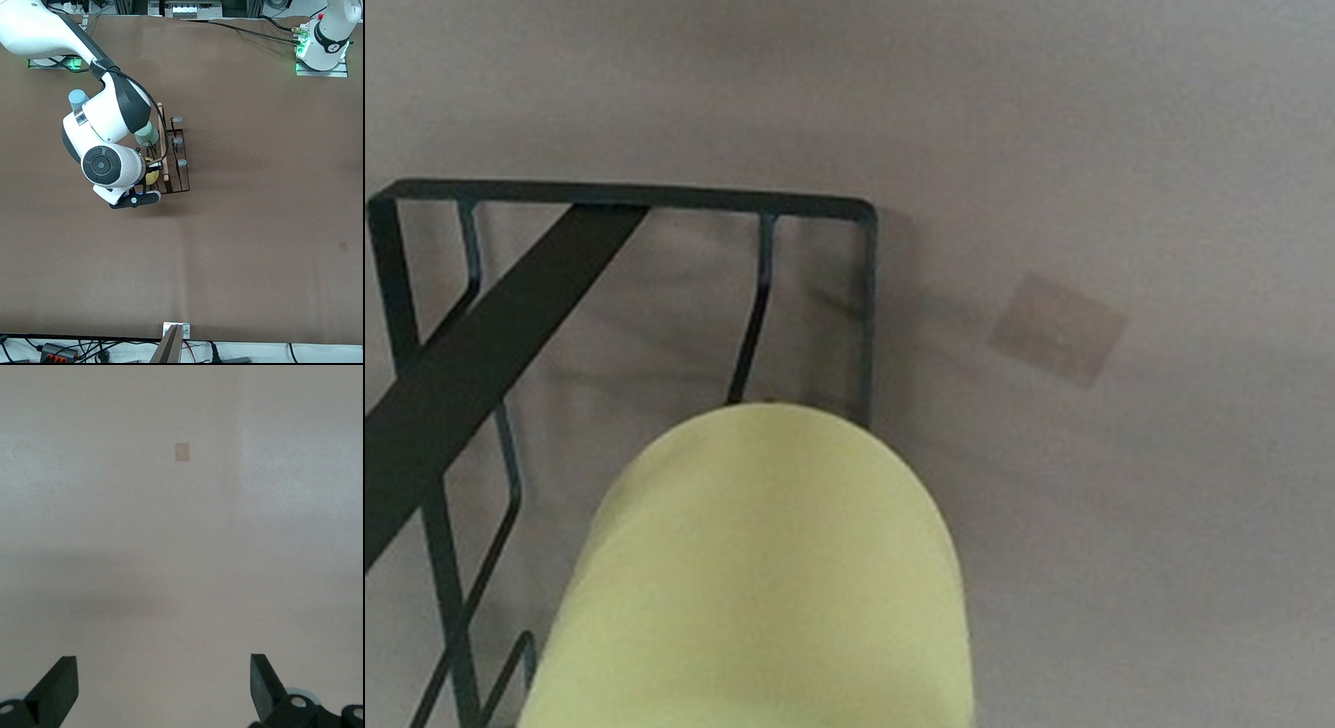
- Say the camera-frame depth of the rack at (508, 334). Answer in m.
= 0.217
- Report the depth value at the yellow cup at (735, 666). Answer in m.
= 0.126
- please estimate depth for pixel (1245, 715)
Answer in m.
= 0.347
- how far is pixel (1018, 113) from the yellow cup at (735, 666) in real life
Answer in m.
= 0.185
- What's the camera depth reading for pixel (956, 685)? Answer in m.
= 0.148
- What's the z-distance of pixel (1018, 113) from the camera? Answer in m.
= 0.276
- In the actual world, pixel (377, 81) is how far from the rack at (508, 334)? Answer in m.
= 0.113
